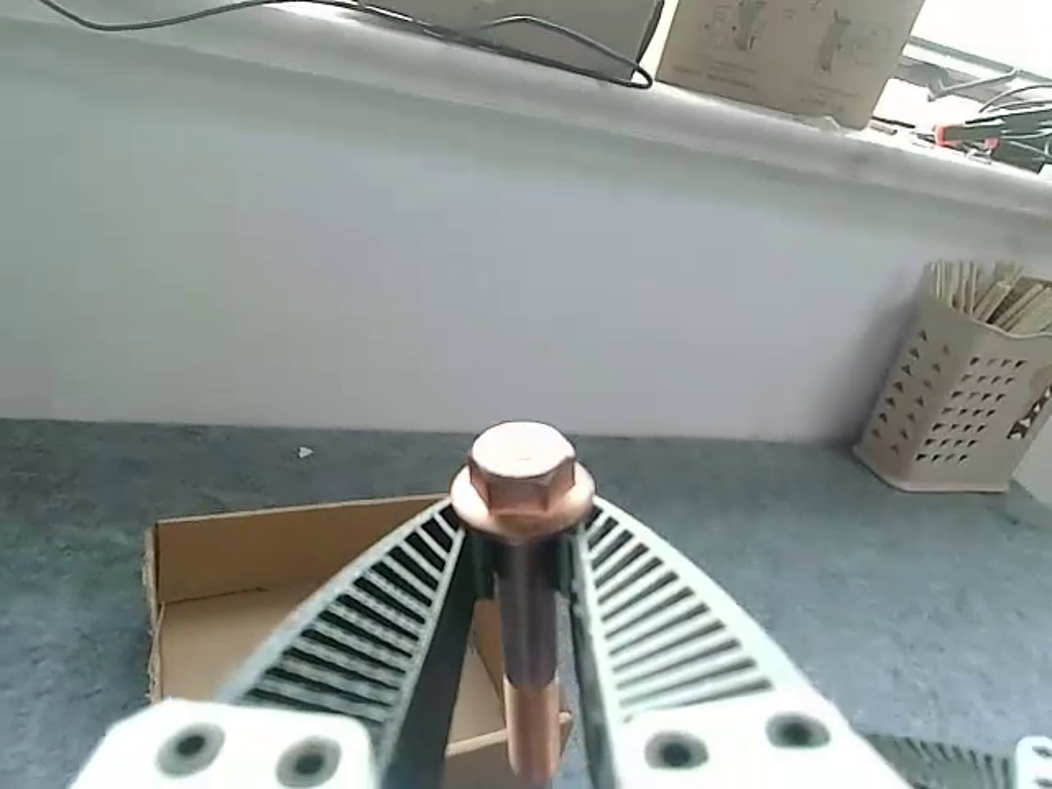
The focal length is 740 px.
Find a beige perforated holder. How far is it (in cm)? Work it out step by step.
Location: (962, 406)
Opposite edges: (924, 491), (998, 331)
Span in pixels = sqrt((998 - 924)**2 + (491 - 331)**2) = 176 px
Real span ~ 15.4 cm
Depth = focal length * real span / span in pixels = 740 * 15.4 / 176 = 64.8 cm
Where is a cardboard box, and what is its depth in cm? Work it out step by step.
Location: (791, 56)
Opposite edges: (659, 64), (896, 64)
Span in pixels = 896 - 659 = 237 px
Real span ~ 16.8 cm
Depth = focal length * real span / span in pixels = 740 * 16.8 / 237 = 52.5 cm
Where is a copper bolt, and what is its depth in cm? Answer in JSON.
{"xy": [523, 489], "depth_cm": 11.6}
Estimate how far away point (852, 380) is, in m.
0.671
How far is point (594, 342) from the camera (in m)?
0.569
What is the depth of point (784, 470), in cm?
63.5
